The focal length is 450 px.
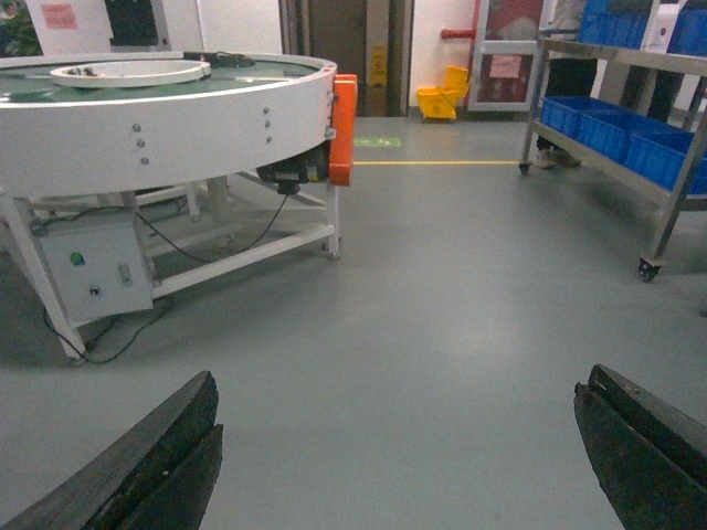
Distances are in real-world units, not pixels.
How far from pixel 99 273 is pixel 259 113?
0.699 meters

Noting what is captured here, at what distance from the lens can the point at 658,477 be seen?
0.268 ft

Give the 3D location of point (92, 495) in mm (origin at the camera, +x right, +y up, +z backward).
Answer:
(-39, -32, -64)

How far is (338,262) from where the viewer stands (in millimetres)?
2107

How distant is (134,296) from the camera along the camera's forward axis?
1455 millimetres

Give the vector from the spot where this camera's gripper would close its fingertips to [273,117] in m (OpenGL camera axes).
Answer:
(-0.292, 0.529, -1.306)

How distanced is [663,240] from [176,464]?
88.18 inches

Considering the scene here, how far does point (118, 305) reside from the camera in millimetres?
1450

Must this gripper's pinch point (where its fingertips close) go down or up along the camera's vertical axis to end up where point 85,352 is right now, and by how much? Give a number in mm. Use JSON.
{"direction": "down", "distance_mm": 237}

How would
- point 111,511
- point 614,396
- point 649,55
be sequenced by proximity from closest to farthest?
point 111,511 < point 614,396 < point 649,55

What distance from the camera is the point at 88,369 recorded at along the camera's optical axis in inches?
58.56

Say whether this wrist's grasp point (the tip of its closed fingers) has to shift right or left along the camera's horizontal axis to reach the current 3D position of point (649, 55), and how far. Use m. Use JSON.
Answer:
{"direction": "right", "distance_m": 1.251}

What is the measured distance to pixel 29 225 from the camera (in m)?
1.253

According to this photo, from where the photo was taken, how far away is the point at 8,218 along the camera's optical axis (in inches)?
47.56

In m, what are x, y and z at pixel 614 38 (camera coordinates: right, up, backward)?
(1.346, 1.286, -2.365)

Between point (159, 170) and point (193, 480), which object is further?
point (159, 170)

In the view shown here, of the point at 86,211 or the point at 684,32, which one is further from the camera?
the point at 684,32

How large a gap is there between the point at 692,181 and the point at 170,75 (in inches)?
80.86

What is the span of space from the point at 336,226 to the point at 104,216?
0.971 m

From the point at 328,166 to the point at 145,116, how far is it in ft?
2.389

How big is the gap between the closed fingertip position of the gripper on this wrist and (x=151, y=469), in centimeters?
5.2

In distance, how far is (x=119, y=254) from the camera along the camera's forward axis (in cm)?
137.4

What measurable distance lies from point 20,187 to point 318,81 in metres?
0.960

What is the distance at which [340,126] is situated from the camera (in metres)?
1.734

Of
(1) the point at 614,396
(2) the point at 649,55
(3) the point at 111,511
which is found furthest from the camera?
(2) the point at 649,55

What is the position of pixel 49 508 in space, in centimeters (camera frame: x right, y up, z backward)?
(-4.4, -3.3, -6.3)

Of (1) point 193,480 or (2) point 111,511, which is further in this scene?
(1) point 193,480
